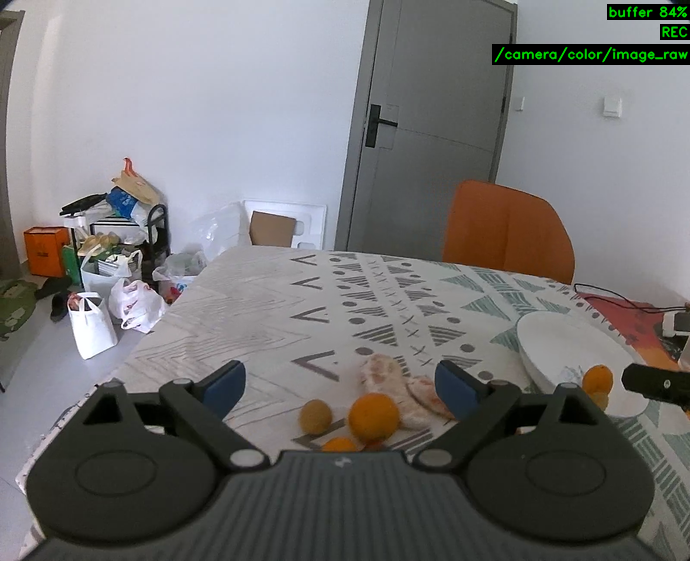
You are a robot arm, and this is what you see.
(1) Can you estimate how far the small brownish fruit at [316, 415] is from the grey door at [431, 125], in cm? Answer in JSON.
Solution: {"answer_cm": 172.5}
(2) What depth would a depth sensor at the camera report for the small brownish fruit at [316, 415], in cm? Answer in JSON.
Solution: {"answer_cm": 22.3}
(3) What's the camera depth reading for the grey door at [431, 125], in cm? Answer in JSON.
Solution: {"answer_cm": 154.5}
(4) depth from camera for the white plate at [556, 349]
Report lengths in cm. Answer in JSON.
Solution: {"answer_cm": 34.8}
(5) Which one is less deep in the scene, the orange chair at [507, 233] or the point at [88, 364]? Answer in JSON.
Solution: {"answer": "orange chair at [507, 233]"}
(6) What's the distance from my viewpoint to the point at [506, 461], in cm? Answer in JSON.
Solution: {"answer_cm": 5.4}
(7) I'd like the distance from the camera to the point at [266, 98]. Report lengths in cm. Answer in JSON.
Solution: {"answer_cm": 142.4}
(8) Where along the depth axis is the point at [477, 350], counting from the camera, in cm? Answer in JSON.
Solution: {"answer_cm": 35.0}
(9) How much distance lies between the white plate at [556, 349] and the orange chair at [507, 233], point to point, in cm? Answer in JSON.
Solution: {"answer_cm": 60.1}
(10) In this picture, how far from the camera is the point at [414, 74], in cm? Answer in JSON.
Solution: {"answer_cm": 140.6}
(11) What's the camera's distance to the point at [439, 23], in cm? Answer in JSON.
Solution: {"answer_cm": 126.0}
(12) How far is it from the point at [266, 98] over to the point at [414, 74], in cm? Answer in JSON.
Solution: {"answer_cm": 79.5}
